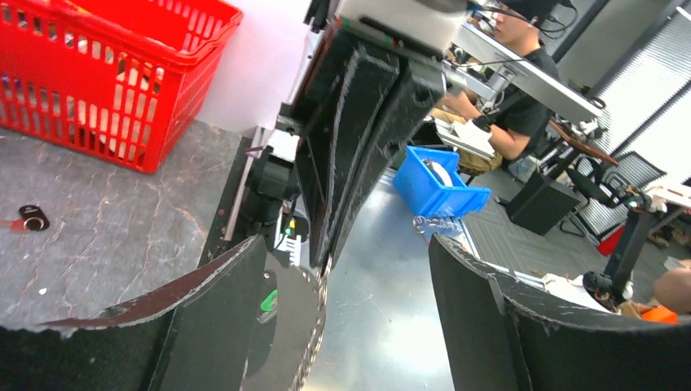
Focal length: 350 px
> How far from the camera would you say the spot at pixel (408, 76) is? Reply in plain English.
Looks like 16.7 cm.
> Which one is deeper in the image, the spot at pixel (382, 143) or the spot at pixel (431, 185)? Reply in plain English.
the spot at pixel (431, 185)
> Depth reading at the spot at pixel (175, 130)? Reply in plain English.
Looks like 60.2 cm.
> what's the real distance the spot at pixel (491, 135) to the spot at pixel (665, 82)
Reply in plain English.
Somewhere around 374.0 cm.
> Between the spot at pixel (491, 135) and the spot at pixel (665, 82), what's closest to the camera? Reply in plain English.
The spot at pixel (491, 135).
> If I'm looking through this camera, how far away is the spot at pixel (319, 125)? Reply in plain English.
Roughly 20.7 cm from the viewpoint.
> So how far is the spot at pixel (408, 76) from the spot at pixel (431, 185)? Reply in plain English.
Somewhere around 67.7 cm.
